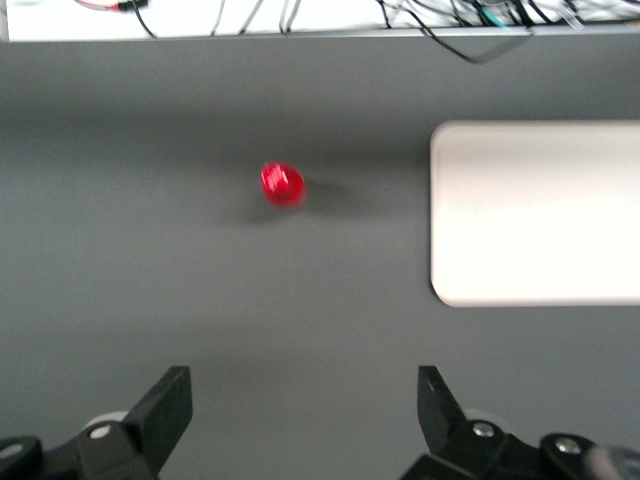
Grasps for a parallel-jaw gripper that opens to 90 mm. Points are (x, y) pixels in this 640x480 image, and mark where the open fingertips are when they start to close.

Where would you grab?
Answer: [[260, 204], [304, 170]]

